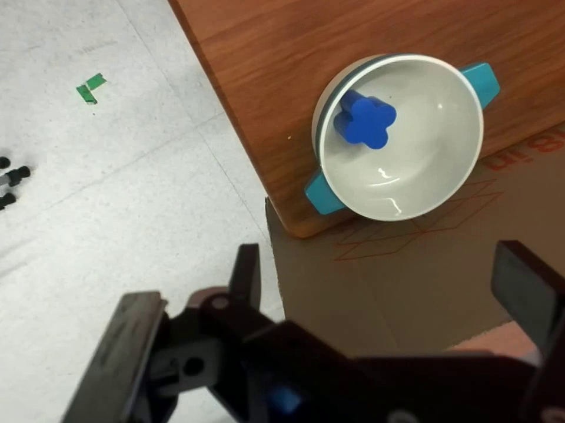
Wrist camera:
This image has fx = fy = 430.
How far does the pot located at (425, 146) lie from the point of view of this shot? ~364 millimetres
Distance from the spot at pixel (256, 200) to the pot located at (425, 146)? ~872 millimetres
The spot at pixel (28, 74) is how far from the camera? ~1029 millimetres
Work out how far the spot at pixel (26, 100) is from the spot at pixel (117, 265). ~484 millimetres
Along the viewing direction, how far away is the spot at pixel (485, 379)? ~88 millimetres
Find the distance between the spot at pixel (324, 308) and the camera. ~331 millimetres
